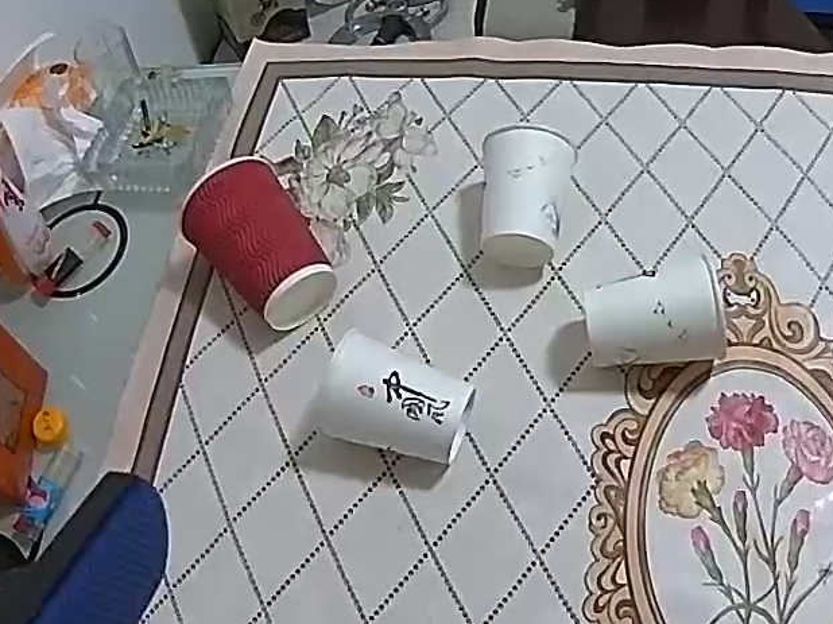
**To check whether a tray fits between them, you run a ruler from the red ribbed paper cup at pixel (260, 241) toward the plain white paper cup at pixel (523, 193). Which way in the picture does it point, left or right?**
right

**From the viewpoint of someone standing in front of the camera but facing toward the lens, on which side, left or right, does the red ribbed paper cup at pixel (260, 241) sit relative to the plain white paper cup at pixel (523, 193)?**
right

